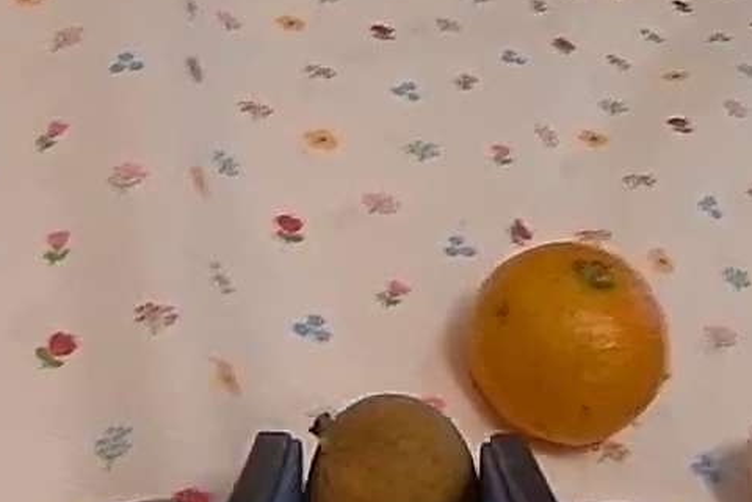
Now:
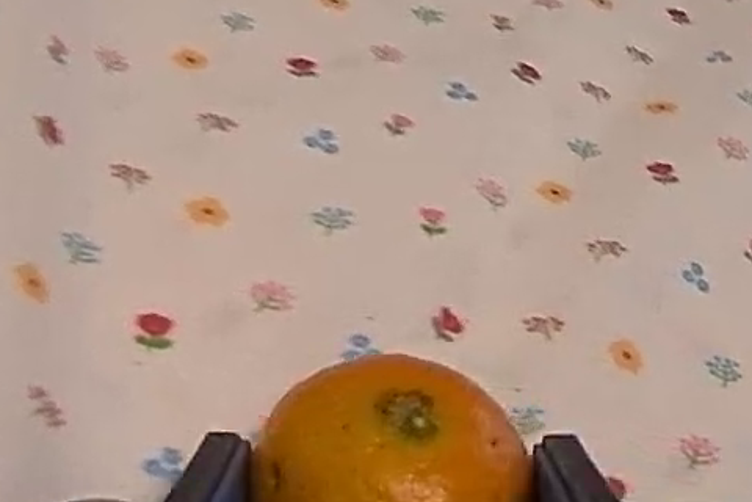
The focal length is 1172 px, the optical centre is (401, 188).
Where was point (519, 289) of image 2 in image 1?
[573, 210]
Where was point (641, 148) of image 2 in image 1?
[659, 107]
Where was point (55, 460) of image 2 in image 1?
[231, 316]
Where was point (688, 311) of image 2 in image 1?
[706, 232]
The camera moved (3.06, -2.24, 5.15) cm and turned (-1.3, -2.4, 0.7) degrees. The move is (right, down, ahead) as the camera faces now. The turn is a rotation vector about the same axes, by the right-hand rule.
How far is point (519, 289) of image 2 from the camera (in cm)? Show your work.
In image 1: (573, 210)
Lens distortion: small
Corrected for the turn = (573, 210) rotated by (1.3, 2.4, -0.7) degrees = (624, 181)
Shift in y = 181 - 289 = -108 px
Pixels from centre = 181 - 188 = -7 px
Depth = (focal length * move down - pixels from centre * move ahead) / shift = (1172 * (-2.24) - (-7) * 5.15) / (-108) = (-2625.28 - (-36.05)) / (-108) = -2589.23 / (-108) = 24.0 cm
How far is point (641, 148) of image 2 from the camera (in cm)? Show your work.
In image 1: (659, 107)
Lens distortion: small
Corrected for the turn = (659, 107) rotated by (1.3, 2.4, -0.7) degrees = (710, 76)
Shift in y = 76 - 148 = -72 px
Pixels from centre = 76 - 188 = -112 px
Depth = (focal length * move down - pixels from centre * move ahead) / shift = (1172 * (-2.24) - (-112) * 5.15) / (-72) = (-2625.28 - (-576.8)) / (-72) = -2048.48 / (-72) = 28.5 cm
